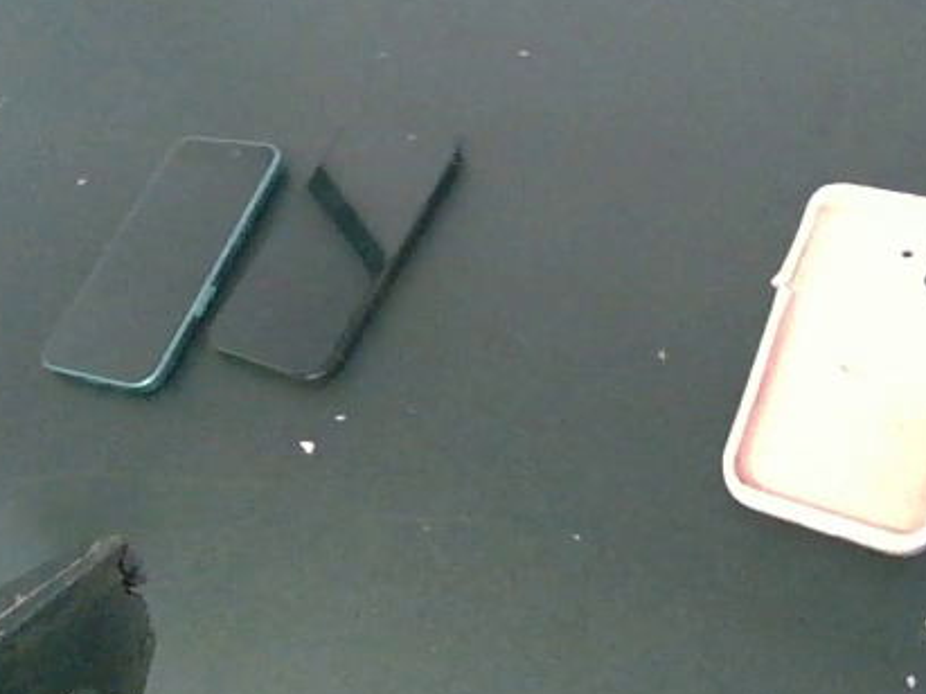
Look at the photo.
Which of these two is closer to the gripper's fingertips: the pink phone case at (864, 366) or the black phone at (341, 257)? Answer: pink phone case
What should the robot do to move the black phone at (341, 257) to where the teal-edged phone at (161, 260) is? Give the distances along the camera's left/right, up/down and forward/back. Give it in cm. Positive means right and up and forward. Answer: [-9.7, -0.1, 2.4]
